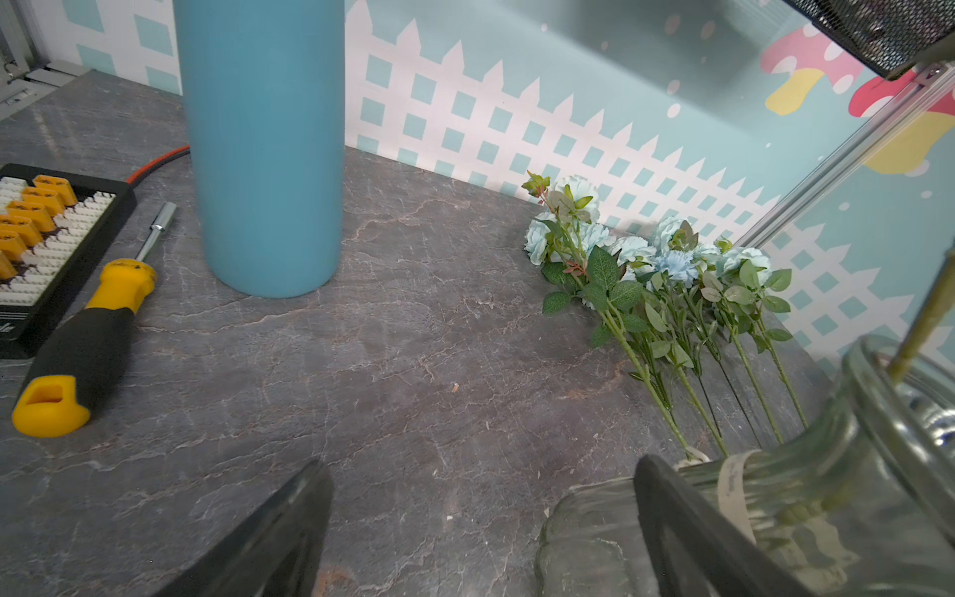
**Tell me how to nudge the arm so it's aiming right at the blue vase at pixel column 260, row 50.
(A) right: 11 cm, then up: 11 cm
(B) right: 11 cm, then down: 11 cm
(C) left: 11 cm, then up: 11 cm
(D) left: 11 cm, then down: 11 cm**
(C)

**Camera distance of the blue vase at pixel column 260, row 50?
(A) 16 cm
(B) 11 cm**
(A)

**What advance is still needed to bring the fingertips level with the yellow-and-black screwdriver at pixel column 94, row 365?
(A) 4 cm
(B) 8 cm**
(B)

**Could you tell me how far to the left or right the yellow-and-black screwdriver at pixel column 94, row 365 is from the fingers?
(A) right: 21 cm
(B) left: 21 cm**
(B)

